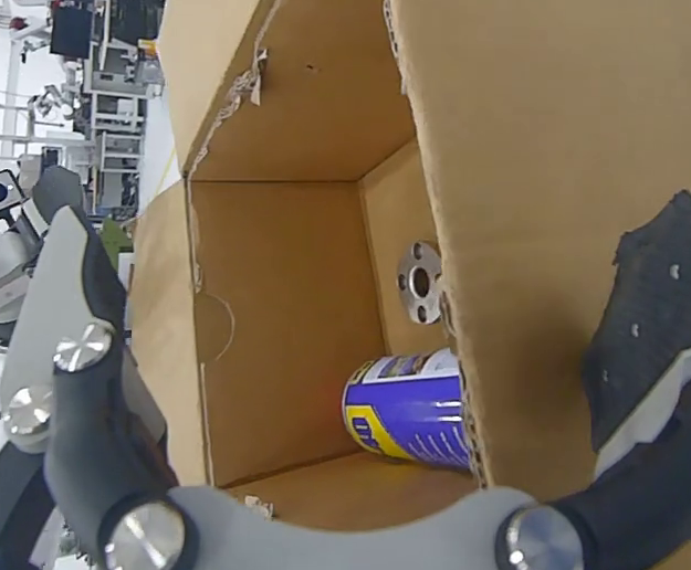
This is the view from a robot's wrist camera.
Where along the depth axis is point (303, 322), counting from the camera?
42.2 centimetres
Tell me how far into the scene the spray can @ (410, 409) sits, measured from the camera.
31.4 centimetres
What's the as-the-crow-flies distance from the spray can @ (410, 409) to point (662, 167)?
20.6 centimetres
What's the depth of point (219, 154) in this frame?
36.5 centimetres
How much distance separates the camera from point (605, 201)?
13.8 centimetres
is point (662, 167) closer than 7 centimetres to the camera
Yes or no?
no
